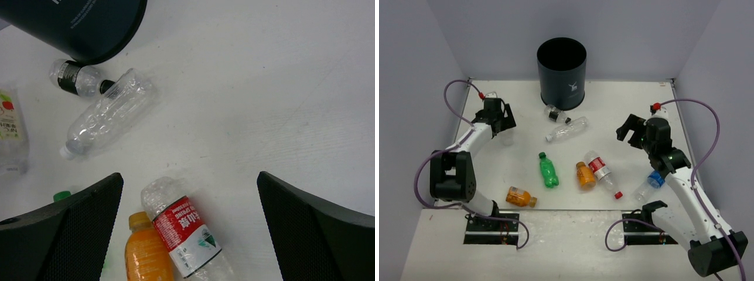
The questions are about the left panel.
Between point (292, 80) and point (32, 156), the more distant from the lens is point (32, 156).
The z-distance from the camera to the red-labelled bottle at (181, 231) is 29.2 cm.
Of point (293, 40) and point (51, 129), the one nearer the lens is point (293, 40).
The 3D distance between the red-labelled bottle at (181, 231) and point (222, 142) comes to 13.7 cm.
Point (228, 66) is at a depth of 35.4 cm.
